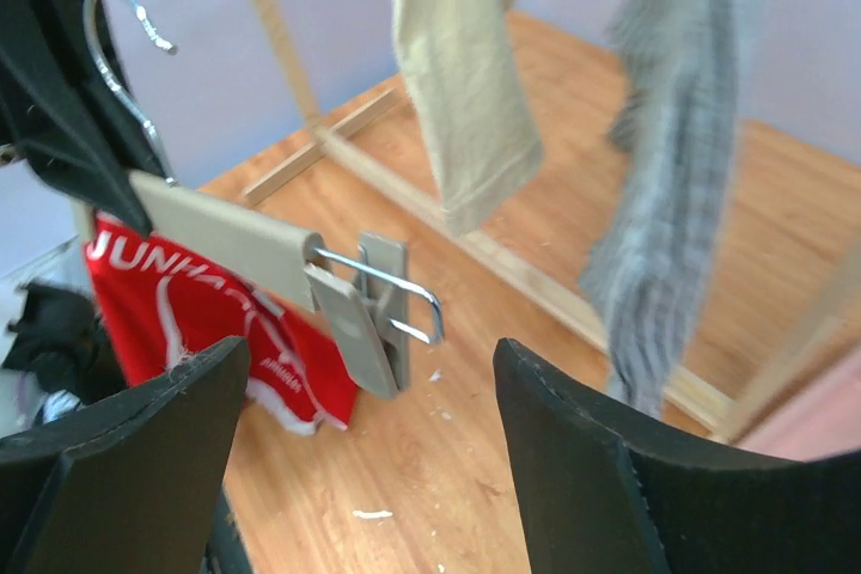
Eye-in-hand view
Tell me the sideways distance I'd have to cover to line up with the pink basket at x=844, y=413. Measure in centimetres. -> Right 35.4 centimetres
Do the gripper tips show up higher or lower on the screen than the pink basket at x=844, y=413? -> Higher
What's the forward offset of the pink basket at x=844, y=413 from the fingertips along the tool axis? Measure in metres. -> 0.097 metres
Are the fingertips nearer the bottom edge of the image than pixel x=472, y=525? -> No
